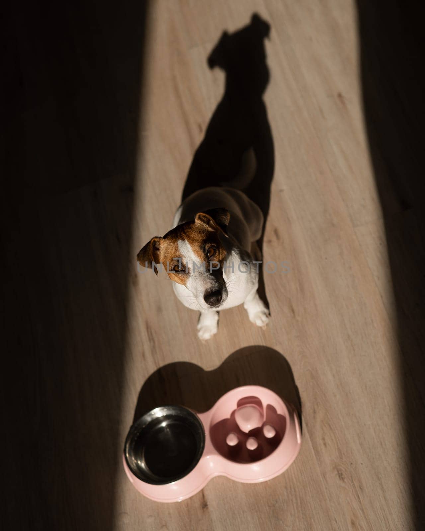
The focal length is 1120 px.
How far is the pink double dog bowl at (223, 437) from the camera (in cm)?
188.3
